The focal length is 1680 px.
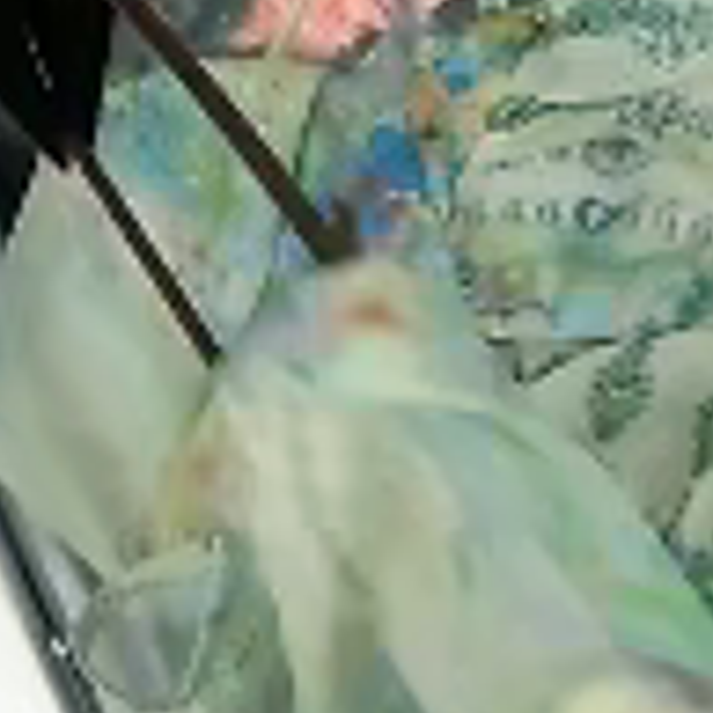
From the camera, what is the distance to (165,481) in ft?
1.757

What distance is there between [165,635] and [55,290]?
12.1 cm

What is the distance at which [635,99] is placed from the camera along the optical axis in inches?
20.73

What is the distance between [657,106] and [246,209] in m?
0.130

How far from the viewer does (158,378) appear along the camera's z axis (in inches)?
21.22

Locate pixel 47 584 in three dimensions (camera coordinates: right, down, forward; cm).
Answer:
(-10.0, 7.4, 54.5)

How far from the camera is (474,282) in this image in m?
0.535

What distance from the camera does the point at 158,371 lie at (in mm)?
539

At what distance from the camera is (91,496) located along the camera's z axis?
0.542 meters

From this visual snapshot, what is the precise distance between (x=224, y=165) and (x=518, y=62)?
0.316 feet

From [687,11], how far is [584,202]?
2.49 inches

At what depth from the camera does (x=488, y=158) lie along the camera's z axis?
0.538m

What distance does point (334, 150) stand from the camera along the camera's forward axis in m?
0.545

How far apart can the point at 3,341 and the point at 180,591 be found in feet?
0.360

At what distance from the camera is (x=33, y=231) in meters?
0.556

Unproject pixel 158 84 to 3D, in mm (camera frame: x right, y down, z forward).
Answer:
(-62, -84, 552)

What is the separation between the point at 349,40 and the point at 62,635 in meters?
0.210

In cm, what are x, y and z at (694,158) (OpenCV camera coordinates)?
(10.1, -5.9, 51.9)
